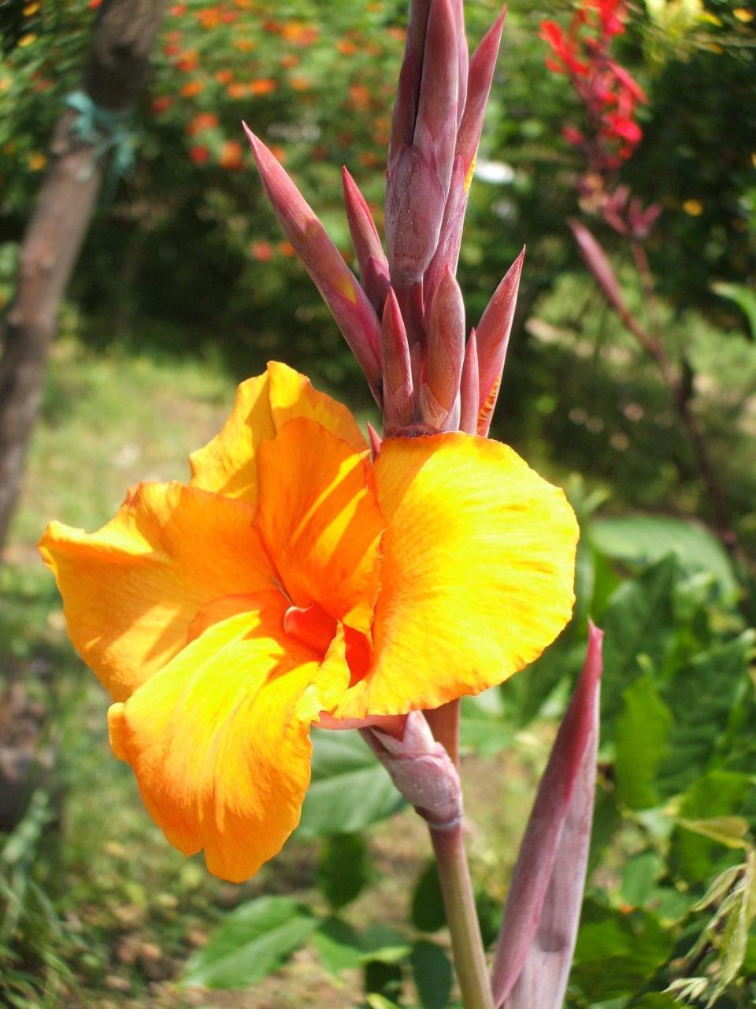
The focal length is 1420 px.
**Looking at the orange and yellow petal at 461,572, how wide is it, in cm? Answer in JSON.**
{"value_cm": 5.1}

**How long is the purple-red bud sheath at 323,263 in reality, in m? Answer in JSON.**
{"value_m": 0.061}

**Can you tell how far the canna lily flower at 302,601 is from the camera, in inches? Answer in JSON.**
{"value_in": 11.9}

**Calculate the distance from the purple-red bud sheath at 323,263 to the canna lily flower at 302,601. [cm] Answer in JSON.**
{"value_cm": 7.2}

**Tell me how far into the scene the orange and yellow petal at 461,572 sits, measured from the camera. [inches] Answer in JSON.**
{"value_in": 10.6}

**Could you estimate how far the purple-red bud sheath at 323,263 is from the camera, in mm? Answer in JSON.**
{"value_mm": 280}

